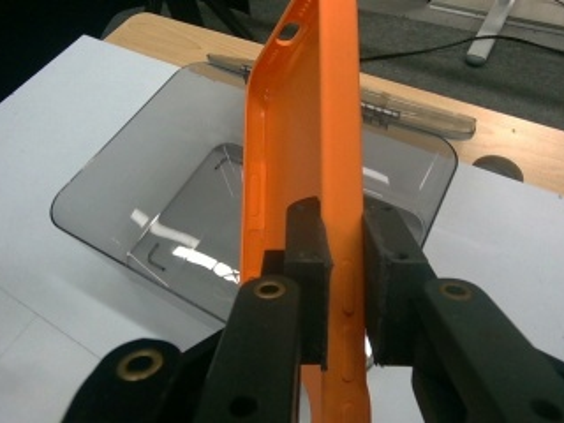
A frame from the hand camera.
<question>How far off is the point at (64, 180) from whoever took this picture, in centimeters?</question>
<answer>40 centimeters</answer>
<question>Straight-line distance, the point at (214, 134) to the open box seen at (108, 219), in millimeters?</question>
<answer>143 millimeters</answer>
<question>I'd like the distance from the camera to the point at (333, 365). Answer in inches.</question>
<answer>3 inches</answer>
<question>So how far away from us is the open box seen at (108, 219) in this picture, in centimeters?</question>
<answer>32 centimeters</answer>
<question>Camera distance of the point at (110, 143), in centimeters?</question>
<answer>29 centimeters</answer>
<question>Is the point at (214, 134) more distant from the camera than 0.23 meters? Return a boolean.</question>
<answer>true</answer>
